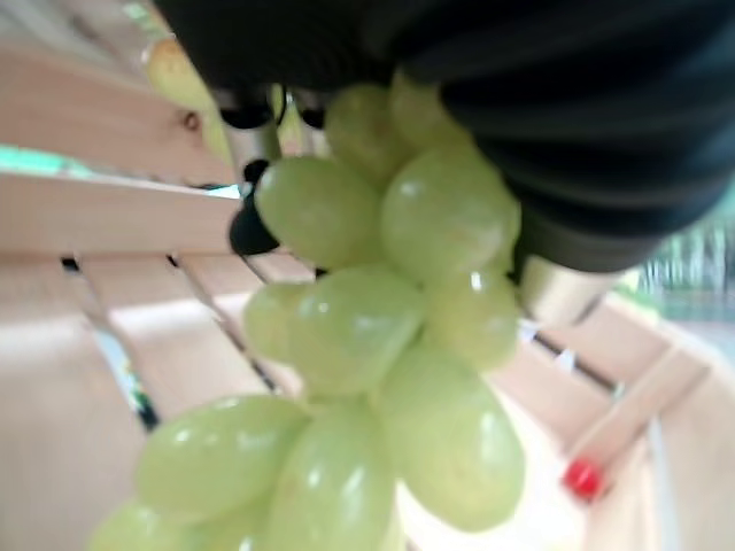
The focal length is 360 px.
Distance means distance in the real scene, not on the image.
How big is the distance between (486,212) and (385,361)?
0.115ft

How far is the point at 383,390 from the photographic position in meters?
0.082

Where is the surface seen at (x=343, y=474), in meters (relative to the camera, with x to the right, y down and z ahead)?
(-0.006, 0.036, 0.072)

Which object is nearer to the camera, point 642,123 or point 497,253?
point 642,123

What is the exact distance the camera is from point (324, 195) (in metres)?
0.082

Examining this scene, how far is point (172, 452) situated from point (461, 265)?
0.235 feet

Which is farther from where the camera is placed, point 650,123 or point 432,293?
point 432,293

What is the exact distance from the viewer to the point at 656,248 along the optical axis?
0.067 meters

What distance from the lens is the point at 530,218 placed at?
71 mm

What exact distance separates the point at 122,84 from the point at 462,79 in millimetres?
279

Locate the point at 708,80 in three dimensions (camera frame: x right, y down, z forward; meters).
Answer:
(0.041, -0.027, 0.044)

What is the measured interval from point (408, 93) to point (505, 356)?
0.210 feet

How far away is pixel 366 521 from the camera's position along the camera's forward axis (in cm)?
7.1

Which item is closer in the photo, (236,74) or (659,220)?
(659,220)

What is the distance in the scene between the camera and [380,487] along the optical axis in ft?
0.248

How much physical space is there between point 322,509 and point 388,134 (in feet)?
0.259

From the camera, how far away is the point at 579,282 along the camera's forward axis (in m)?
0.078

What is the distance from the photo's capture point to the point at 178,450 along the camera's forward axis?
0.076m

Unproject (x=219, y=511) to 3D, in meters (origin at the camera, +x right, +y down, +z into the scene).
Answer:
(-0.032, 0.045, 0.075)

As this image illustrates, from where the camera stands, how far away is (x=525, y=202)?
0.069 meters

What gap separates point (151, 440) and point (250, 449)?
0.023 meters
